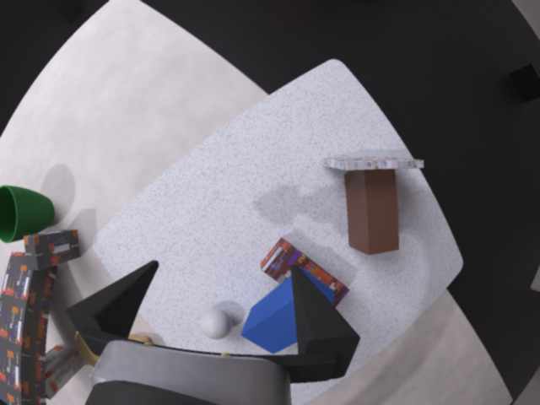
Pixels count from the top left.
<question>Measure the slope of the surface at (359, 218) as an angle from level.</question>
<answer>90 deg</answer>
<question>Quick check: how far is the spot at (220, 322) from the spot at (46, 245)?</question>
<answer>9.4 inches</answer>
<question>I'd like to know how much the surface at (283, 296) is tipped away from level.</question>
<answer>90 deg</answer>
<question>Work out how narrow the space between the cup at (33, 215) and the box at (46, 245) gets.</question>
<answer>0.7 inches</answer>
